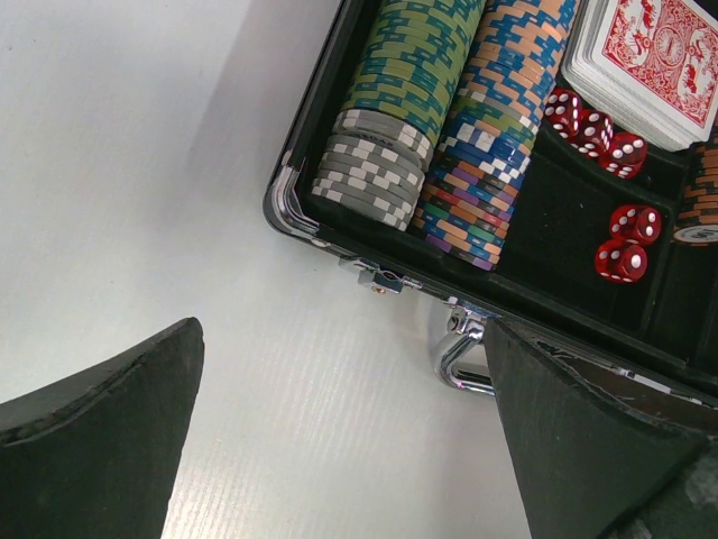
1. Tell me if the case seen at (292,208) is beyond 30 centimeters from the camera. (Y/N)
N.
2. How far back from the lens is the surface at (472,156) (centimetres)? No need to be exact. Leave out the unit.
19
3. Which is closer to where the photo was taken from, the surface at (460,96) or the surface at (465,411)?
surface at (460,96)
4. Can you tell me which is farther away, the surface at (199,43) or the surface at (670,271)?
surface at (670,271)
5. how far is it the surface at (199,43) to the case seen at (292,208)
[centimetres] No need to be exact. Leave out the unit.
8
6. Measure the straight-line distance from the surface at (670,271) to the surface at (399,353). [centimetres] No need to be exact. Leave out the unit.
16
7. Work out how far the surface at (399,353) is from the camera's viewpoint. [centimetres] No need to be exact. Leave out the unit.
22
